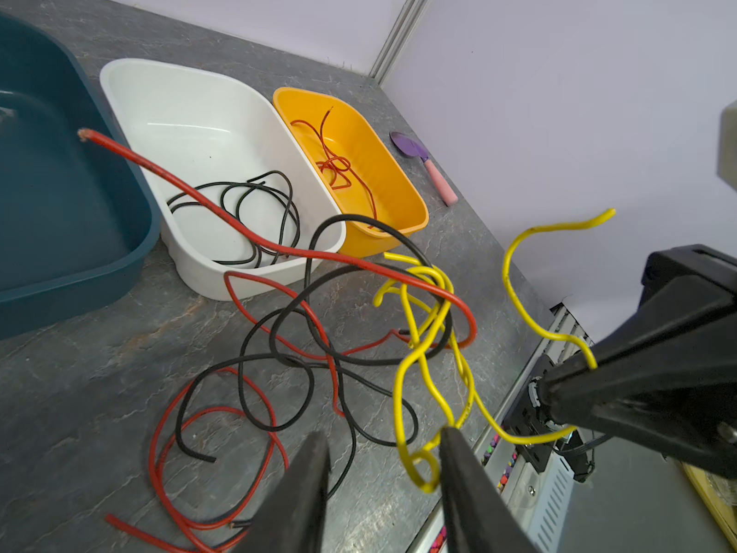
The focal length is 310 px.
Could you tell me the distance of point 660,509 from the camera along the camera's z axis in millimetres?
477

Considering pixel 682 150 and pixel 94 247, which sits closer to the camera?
pixel 94 247

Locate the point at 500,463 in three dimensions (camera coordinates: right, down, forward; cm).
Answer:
(15.6, 20.7, 36.6)

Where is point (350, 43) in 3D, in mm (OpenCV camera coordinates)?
(-41, -521, 736)

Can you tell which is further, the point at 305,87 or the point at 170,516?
the point at 305,87

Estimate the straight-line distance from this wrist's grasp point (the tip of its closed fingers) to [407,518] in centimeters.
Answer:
23.9

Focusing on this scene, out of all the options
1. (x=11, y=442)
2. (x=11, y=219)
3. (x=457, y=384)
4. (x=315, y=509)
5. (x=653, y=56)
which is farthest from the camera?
(x=653, y=56)

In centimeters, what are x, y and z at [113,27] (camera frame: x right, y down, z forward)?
(-32.6, -29.8, 40.5)

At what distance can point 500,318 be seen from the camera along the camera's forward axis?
0.53 metres

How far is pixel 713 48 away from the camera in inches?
18.27

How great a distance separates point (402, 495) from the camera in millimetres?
286

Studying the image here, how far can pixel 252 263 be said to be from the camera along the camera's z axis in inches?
12.83

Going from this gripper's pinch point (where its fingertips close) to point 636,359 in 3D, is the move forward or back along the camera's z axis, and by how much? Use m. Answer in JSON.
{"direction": "forward", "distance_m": 0.022}

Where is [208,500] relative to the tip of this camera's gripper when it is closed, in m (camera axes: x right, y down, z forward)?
(-0.111, 0.093, 0.123)

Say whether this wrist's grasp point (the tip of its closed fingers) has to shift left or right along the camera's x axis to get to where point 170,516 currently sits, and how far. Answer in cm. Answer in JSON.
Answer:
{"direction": "left", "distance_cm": 12.8}

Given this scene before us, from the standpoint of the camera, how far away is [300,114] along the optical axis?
0.46 meters

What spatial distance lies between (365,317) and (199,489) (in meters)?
0.21

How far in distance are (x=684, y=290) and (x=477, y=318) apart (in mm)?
371

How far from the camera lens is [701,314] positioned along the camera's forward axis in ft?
0.38

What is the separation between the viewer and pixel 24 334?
0.21 metres

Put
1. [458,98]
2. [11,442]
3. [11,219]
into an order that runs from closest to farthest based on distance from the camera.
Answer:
1. [11,442]
2. [11,219]
3. [458,98]

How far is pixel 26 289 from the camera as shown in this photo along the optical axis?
0.564 feet

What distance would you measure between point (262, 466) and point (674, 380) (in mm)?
252

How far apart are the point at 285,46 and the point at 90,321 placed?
638mm

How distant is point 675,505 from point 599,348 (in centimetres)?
65.0

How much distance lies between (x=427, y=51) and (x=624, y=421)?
0.85 metres

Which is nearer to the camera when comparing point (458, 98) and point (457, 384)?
point (457, 384)
